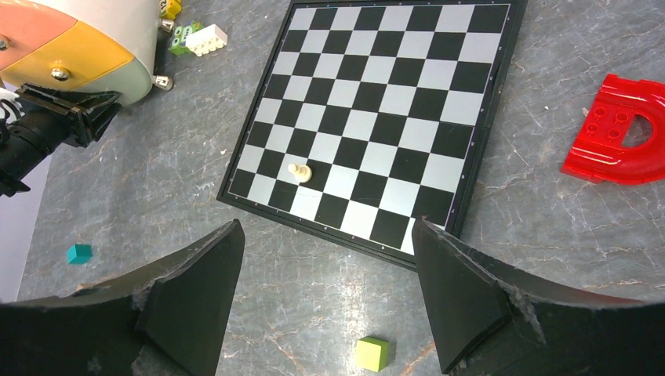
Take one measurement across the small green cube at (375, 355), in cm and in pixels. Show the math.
Actual span ~ 3.1 cm
Endpoints: (356, 350), (387, 358)
Span in the image = sqrt((387 - 356)**2 + (358 - 350)**2) = 32 px
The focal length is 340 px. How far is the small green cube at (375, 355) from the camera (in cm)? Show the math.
Distance from the camera = focal length * actual span / span in the image = 340 * 3.1 / 32 = 32.9 cm
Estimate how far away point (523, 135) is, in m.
0.340
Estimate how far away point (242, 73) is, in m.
0.537
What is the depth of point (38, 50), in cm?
47.5
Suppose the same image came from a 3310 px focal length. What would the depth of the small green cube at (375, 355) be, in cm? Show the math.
Distance from the camera = focal length * actual span / span in the image = 3310 * 3.1 / 32 = 320.7 cm
